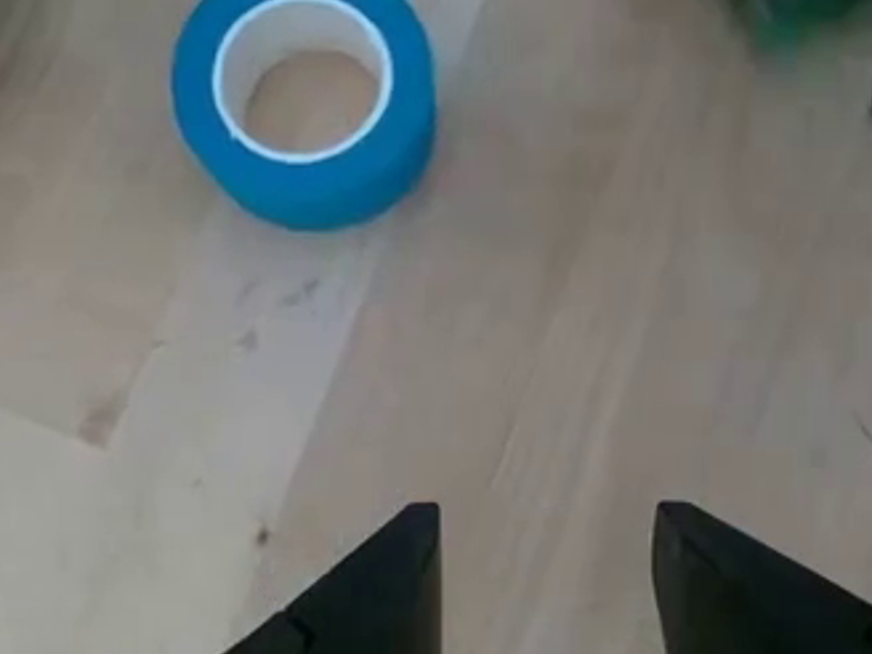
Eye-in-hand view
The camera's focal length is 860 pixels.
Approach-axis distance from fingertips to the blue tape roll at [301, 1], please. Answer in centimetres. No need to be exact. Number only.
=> 13
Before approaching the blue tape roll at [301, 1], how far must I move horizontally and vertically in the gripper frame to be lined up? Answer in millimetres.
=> 50 to the left and 71 up
